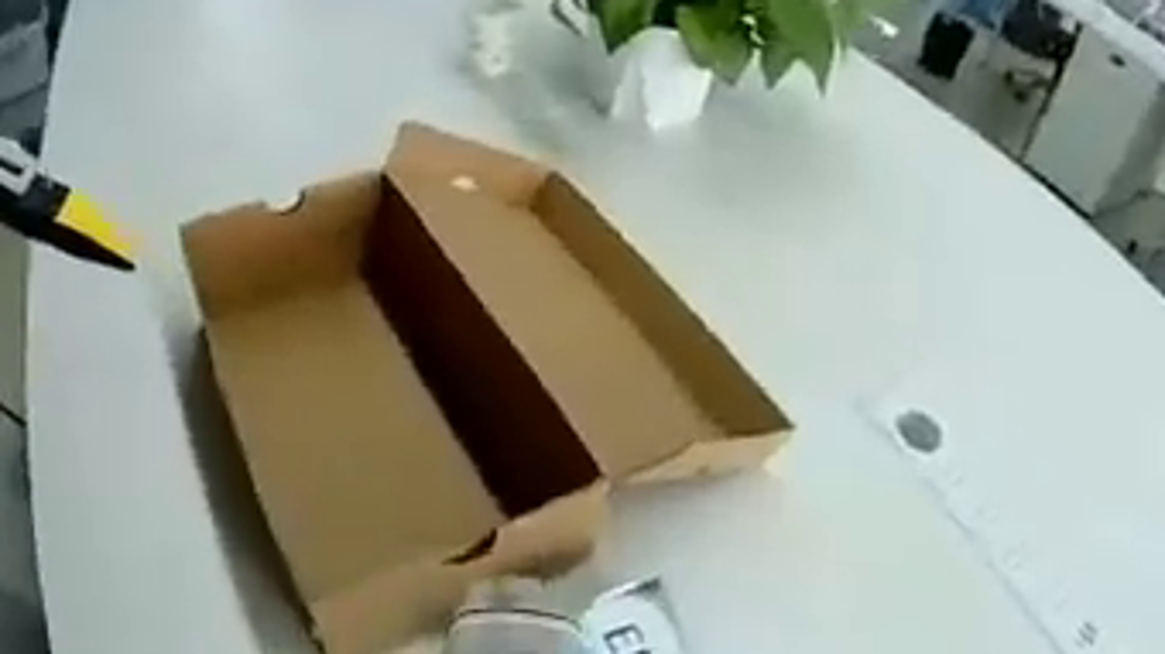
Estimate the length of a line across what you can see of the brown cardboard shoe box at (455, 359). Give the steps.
Physical span ≈ 31.2 cm
Endpoints: (245, 456), (651, 270)
Span in pixels = √((651 − 245)² + (456 − 270)²) = 447 px
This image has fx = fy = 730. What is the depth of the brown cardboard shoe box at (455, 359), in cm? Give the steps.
Depth = focal length × physical span ÷ span in pixels = 730 × 31.2 ÷ 447 = 51.0 cm
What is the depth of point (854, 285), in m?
0.608
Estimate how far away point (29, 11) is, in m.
1.856
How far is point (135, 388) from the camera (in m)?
0.456
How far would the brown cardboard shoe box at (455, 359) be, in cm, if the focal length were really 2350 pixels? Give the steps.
Depth = focal length × physical span ÷ span in pixels = 2350 × 31.2 ÷ 447 = 164.0 cm
